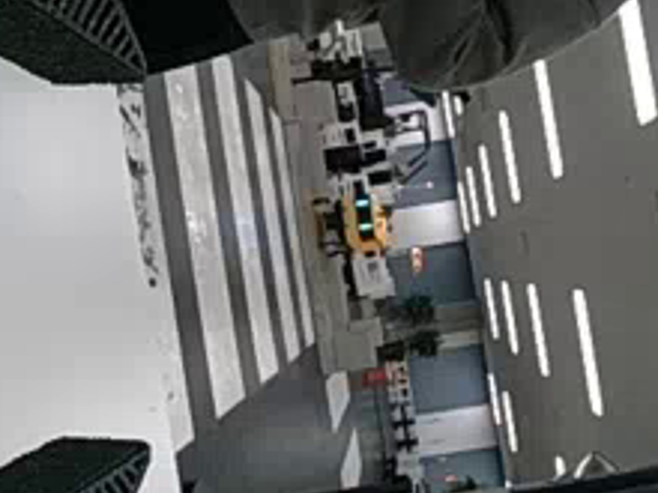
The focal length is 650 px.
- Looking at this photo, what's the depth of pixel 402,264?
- 853 cm
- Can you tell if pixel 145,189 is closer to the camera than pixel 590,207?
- yes
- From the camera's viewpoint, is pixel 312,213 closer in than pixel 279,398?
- no
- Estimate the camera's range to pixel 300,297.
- 587 cm
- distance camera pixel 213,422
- 308 cm
